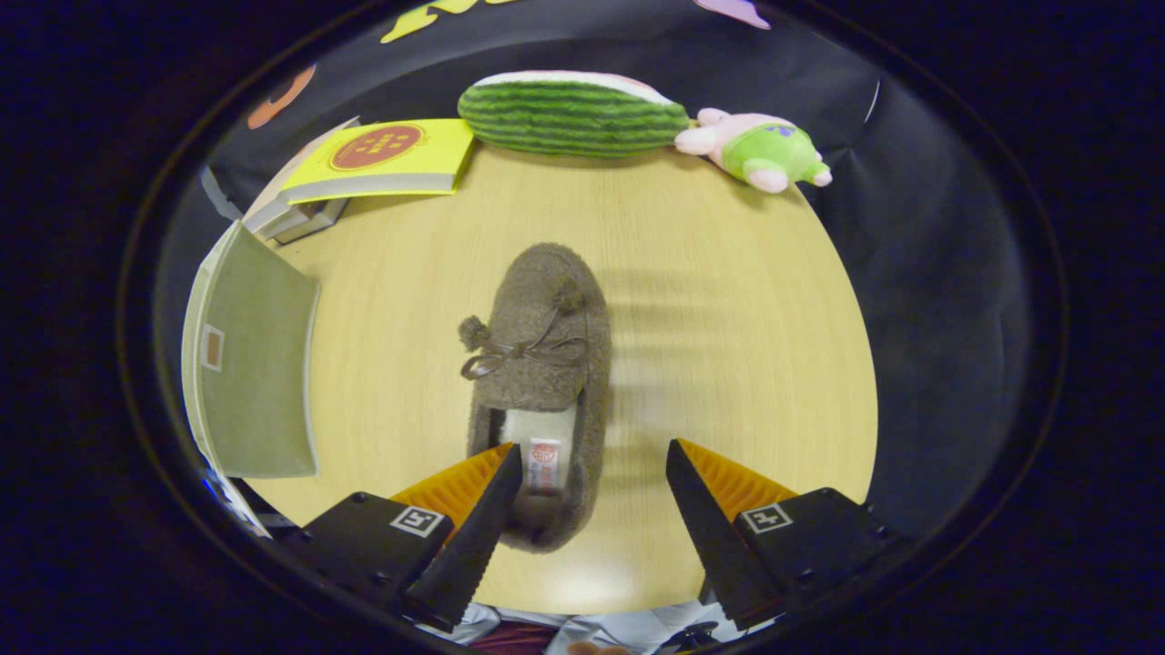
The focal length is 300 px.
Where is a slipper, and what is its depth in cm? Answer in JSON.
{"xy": [540, 367], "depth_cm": 16.0}
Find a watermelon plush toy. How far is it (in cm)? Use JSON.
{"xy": [604, 128], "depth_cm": 24.5}
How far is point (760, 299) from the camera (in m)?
0.265
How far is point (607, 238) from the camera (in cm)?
28.4
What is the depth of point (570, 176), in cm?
32.2
